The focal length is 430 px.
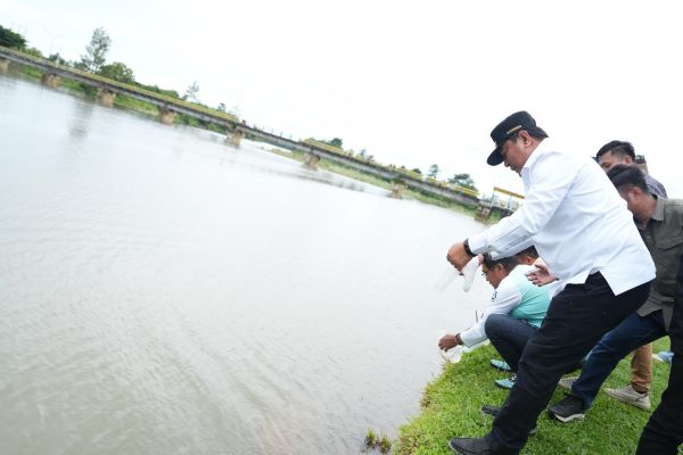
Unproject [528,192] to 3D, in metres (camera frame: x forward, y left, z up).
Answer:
(2.60, -1.12, 0.21)

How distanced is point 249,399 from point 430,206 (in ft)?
136

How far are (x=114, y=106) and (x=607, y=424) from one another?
207ft

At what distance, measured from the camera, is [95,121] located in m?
23.6

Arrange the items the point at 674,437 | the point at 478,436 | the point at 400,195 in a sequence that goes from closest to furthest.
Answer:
the point at 674,437 → the point at 478,436 → the point at 400,195

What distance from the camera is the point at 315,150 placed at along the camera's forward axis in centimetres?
5191

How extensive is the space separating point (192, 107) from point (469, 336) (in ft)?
184

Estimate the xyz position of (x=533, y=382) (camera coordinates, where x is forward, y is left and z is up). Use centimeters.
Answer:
(255, -113, -91)

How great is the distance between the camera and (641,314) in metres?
3.65

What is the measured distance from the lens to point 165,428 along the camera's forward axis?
3.07 m

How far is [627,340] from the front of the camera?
3.62m

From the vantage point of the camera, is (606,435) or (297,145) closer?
(606,435)

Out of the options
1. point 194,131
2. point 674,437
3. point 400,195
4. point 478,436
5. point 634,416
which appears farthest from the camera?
point 194,131

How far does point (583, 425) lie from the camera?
3.76m

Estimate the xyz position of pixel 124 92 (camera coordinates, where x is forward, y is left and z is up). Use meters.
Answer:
(54.88, 27.44, 17.07)

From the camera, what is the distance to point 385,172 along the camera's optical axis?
4941 cm

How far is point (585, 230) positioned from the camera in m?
2.52

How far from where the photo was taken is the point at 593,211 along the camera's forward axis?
2.49 m

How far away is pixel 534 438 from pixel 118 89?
6251cm

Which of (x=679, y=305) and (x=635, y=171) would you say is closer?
(x=679, y=305)

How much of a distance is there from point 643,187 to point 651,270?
1.33 metres

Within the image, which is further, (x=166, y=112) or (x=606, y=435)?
(x=166, y=112)

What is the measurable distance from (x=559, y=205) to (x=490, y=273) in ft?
5.90
